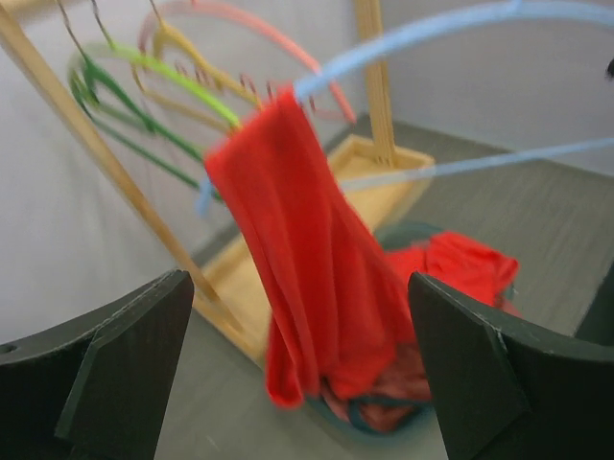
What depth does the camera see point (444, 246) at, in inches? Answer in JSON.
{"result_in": 20.8}
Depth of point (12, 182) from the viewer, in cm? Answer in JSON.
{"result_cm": 58.3}
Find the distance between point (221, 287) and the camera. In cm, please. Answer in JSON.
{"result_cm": 77.9}
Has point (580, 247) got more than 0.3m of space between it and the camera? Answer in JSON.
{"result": true}
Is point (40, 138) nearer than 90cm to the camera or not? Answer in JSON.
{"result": true}
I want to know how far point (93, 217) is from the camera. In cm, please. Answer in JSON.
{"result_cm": 69.0}
